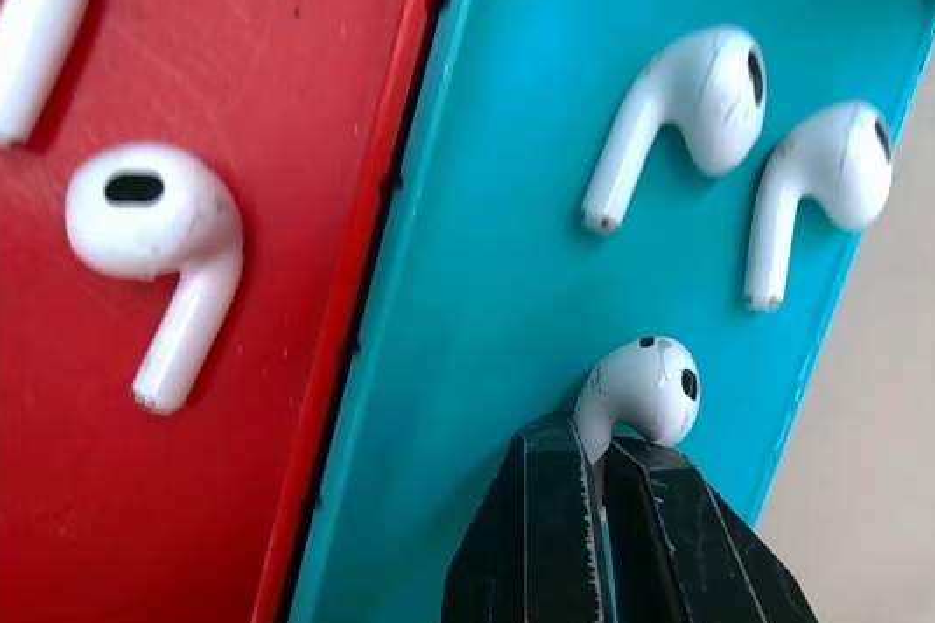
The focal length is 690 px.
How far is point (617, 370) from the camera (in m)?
0.09
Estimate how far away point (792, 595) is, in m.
0.07
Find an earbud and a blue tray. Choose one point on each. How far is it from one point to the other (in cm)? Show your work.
Earbud: at (151, 214), depth ≈ 7.1 cm
Blue tray: at (496, 305), depth ≈ 9.4 cm
Offset in the image plane ≈ 3.5 cm
Depth offset = 9.4 − 7.1 = 2.3 cm
Total distance = √(offset in the image plane² + depth offset²) = √(3.5² + 2.3²) = 4.2 cm
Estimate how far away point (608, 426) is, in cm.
9.3
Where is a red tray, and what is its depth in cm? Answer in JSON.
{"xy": [142, 524], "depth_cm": 8.8}
